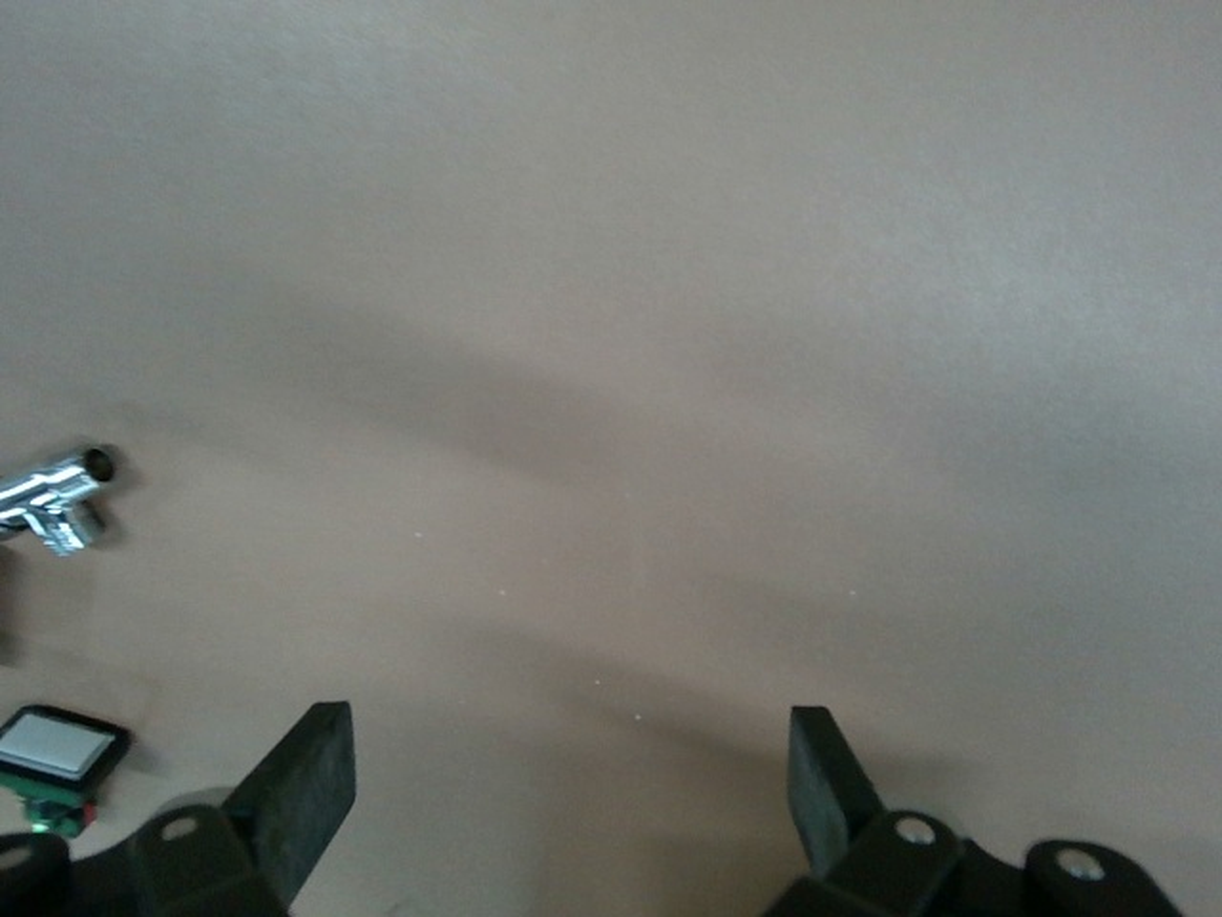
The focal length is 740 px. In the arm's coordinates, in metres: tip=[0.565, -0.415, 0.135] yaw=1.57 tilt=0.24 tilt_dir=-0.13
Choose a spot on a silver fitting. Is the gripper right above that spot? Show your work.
Silver fitting: pixel (44, 501)
Spot straight below the gripper: (600, 510)
Error right in the picture: about -0.217 m
Error up in the picture: about 0.011 m
Picture right, in the arm's axes = (cos(yaw), sin(yaw)) = (cos(1.57), sin(1.57)) = (0.001, 1.000)
Picture up, in the arm's axes = (-sin(yaw), cos(yaw)) = (-1.000, 0.001)
Move = error right * picture right + error up * picture up = -0.217 * (0.001, 1.000) + 0.011 * (-1.000, 0.001) = (-0.011, -0.217) m
New position = tip + move = (0.565, -0.415) + (-0.011, -0.217) = (0.554, -0.632) m
Length of the move = sqrt((-0.011)^2 + (-0.217)^2) = 0.217 m
Lined up (within 0.02 m)? 0.217 >= 0.02, so no
